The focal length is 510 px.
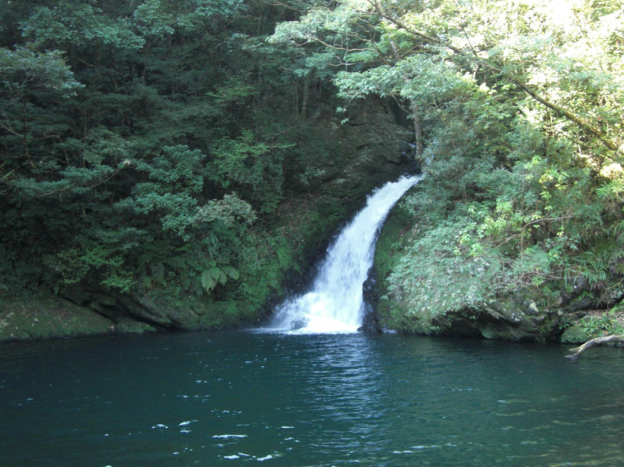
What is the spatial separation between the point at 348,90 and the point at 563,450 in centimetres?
1253

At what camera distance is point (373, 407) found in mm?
7262

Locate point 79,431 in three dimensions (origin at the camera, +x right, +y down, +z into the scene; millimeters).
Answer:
(-2991, 2545, 6578)

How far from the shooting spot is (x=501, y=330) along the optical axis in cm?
1162

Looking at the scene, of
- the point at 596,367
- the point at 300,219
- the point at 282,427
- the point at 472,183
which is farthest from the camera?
the point at 300,219

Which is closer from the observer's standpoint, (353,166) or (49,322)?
(49,322)

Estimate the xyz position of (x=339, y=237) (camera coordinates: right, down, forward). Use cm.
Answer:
(89, 14, 1659)

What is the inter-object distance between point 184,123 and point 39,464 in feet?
39.8

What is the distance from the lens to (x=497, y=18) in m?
11.8

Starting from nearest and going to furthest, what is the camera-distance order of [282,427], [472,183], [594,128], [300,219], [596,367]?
[282,427] < [596,367] < [594,128] < [472,183] < [300,219]

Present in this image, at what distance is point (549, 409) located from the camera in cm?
684

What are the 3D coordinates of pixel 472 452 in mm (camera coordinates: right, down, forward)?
(1766, 2400, 5613)

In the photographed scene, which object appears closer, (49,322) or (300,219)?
(49,322)

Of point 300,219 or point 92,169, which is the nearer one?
point 92,169

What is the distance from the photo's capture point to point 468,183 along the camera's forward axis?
13.5 metres

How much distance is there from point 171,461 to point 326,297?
10044 millimetres

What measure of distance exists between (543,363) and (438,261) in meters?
4.00

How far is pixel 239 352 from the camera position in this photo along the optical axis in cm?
1148

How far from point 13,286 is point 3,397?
298 inches

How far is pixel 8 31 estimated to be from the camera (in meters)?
15.3

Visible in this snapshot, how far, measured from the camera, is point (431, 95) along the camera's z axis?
517 inches

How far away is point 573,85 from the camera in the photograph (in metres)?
10.8

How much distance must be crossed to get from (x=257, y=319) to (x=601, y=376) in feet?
32.2
